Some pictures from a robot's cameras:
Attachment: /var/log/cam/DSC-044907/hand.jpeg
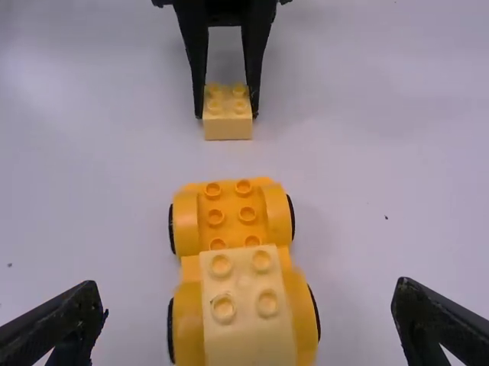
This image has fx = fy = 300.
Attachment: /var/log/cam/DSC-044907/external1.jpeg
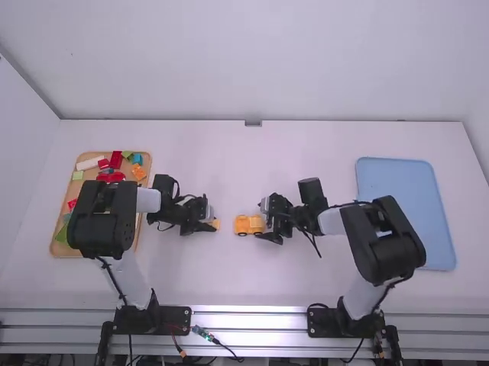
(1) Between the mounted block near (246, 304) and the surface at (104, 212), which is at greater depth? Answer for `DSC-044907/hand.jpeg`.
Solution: surface at (104, 212)
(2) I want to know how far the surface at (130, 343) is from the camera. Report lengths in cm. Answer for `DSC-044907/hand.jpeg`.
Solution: 13.3
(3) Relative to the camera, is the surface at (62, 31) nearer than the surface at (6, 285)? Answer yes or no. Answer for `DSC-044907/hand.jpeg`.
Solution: No
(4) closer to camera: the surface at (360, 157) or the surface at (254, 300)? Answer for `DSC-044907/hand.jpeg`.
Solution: surface at (254, 300)
